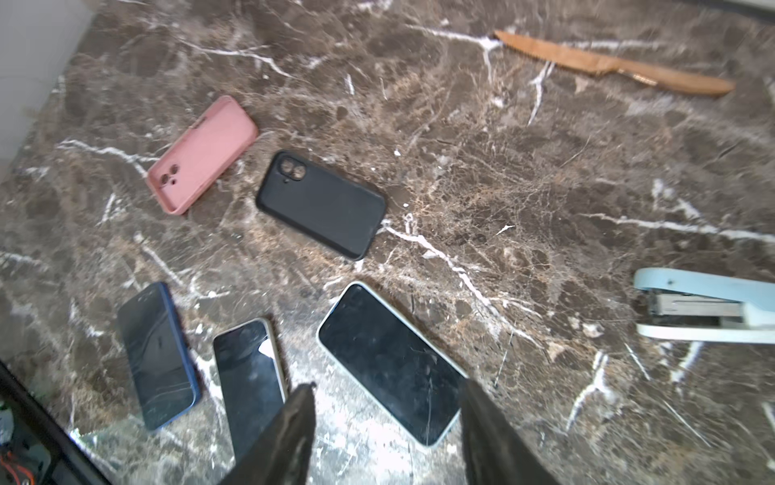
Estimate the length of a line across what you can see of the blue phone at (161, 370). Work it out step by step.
Actual size ≈ 14.6 cm
Opposite edges: (139, 293), (175, 417)
Size in pixels = √((175 - 139)² + (417 - 293)²) = 129 px
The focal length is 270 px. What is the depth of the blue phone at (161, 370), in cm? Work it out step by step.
Distance from the camera = focal length × actual size / size in pixels = 270 × 14.6 / 129 = 30.6 cm
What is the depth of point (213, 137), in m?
0.35
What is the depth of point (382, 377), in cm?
26.1
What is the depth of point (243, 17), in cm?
37.5
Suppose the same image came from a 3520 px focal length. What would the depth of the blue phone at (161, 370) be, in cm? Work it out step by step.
Distance from the camera = focal length × actual size / size in pixels = 3520 × 14.6 / 129 = 398.4 cm
